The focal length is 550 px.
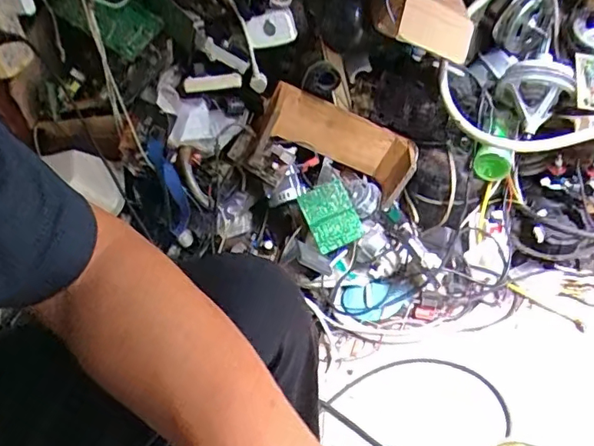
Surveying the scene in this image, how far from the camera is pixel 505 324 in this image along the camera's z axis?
0.99 meters

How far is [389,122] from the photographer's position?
1.15 m

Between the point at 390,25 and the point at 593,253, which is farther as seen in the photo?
the point at 593,253

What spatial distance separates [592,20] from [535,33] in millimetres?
112

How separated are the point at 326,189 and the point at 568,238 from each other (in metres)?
0.47

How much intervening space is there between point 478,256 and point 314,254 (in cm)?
33.8

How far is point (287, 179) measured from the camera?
1067 millimetres

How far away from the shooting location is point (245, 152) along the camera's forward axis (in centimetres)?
110.1

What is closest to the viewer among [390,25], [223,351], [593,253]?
[223,351]

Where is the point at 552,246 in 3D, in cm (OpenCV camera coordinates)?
(48.8, 4.5, 102.1)

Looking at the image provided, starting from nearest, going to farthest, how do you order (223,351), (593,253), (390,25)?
(223,351) → (390,25) → (593,253)

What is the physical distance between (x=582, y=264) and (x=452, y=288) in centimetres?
25.6

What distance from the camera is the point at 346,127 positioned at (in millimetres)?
1070

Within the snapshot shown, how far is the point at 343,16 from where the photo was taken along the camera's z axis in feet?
3.34

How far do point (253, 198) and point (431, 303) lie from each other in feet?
1.34

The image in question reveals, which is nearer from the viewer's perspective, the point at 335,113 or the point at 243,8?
the point at 243,8

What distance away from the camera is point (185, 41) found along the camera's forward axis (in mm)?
994

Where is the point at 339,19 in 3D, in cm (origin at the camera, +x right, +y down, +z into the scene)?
(8.1, -38.6, 103.4)

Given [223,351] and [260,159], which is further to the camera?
[260,159]

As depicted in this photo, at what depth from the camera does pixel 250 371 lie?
32.5 centimetres

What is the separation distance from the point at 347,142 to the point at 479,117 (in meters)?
0.25

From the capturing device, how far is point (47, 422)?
44.1 centimetres

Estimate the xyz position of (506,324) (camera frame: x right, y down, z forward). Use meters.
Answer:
(0.387, 0.186, 0.988)
